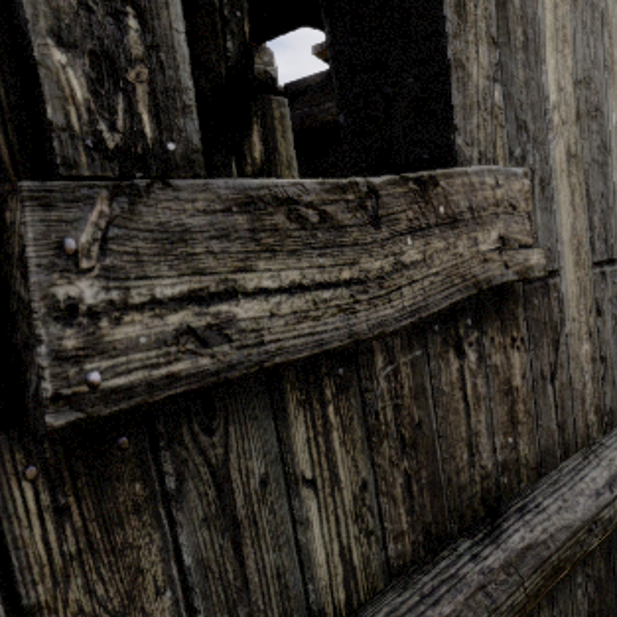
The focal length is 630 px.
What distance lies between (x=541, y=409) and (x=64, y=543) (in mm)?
1380

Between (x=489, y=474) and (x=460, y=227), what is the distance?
668 mm

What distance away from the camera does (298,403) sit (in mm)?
1206

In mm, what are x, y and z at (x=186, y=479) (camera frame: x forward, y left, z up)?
(1041, 194, -283)

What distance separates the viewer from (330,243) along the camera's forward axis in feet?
3.87

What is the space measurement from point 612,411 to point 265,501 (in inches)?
61.5

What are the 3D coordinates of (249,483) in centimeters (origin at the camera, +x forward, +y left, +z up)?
(112, 10, -31)

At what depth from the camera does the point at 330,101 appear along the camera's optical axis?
362 inches

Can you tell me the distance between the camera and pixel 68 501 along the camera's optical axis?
3.02 feet

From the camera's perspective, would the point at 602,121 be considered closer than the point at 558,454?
No

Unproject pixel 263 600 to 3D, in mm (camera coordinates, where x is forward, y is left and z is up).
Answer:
(1118, 81, -532)

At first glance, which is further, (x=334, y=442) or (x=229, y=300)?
(x=334, y=442)

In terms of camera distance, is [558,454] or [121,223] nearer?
[121,223]

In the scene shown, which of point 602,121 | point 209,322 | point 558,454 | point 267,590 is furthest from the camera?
point 602,121

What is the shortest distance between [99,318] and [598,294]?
1.77 metres

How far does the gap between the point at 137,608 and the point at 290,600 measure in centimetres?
31

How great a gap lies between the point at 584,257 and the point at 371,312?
1.15 meters

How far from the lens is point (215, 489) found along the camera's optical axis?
1.08 meters

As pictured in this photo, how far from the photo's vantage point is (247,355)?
3.41 ft

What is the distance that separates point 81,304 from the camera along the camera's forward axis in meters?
0.87

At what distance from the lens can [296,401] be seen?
1.20 metres

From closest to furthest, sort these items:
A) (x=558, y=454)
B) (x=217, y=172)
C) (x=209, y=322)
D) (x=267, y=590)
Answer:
1. (x=209, y=322)
2. (x=267, y=590)
3. (x=558, y=454)
4. (x=217, y=172)

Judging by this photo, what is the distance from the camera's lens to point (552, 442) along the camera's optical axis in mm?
1853
